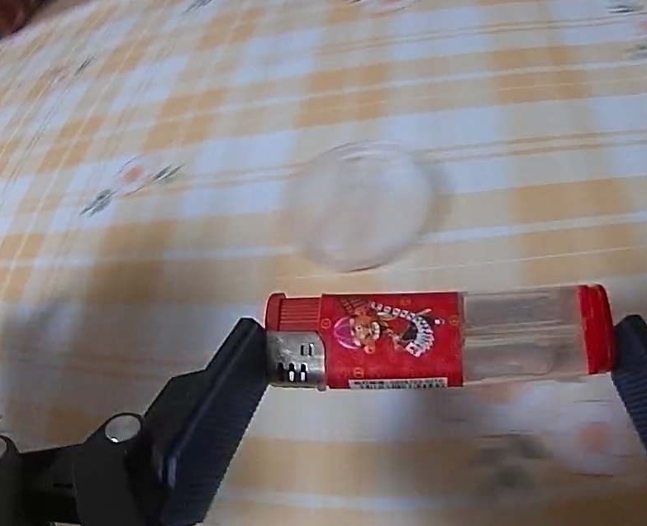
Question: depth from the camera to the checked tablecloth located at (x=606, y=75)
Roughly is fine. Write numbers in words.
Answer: twenty-two centimetres

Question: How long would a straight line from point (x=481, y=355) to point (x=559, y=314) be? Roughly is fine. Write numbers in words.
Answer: two centimetres

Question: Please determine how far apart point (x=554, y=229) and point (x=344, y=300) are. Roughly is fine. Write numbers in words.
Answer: eleven centimetres

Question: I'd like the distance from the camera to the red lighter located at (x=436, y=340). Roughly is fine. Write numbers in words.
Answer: eleven centimetres

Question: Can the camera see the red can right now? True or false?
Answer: false

